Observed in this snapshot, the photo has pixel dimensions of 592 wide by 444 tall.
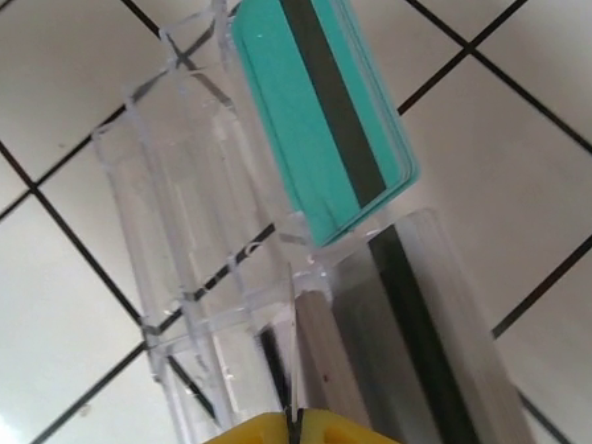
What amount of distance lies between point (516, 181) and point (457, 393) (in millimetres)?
147

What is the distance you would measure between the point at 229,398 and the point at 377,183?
0.446ft

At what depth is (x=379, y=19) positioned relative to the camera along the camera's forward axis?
26.3cm

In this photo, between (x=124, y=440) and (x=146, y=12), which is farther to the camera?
(x=146, y=12)

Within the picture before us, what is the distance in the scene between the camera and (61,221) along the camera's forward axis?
0.253 m

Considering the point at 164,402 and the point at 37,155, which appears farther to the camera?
the point at 37,155

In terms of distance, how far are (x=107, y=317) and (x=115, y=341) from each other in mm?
12

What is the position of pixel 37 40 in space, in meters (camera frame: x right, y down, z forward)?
(-0.140, -0.098, 0.283)

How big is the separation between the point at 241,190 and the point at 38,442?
0.147 metres

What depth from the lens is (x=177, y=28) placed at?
27.5cm

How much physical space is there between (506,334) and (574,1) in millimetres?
162

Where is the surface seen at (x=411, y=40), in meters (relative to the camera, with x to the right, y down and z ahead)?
(0.056, -0.088, 0.258)

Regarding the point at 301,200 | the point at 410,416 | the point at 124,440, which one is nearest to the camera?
the point at 410,416

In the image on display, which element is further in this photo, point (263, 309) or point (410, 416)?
point (263, 309)

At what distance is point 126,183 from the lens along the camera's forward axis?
0.836 feet

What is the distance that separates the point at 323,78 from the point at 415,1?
0.489ft

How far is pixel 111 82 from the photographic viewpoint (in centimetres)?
27.1

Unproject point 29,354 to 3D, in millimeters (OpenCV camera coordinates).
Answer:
(-125, 62, 237)

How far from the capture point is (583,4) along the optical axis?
9.99 inches

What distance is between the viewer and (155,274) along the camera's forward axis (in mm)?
241

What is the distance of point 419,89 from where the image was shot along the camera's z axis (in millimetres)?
252

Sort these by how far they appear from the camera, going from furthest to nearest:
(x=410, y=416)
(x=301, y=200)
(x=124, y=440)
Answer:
(x=124, y=440)
(x=301, y=200)
(x=410, y=416)

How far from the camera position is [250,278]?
0.235m
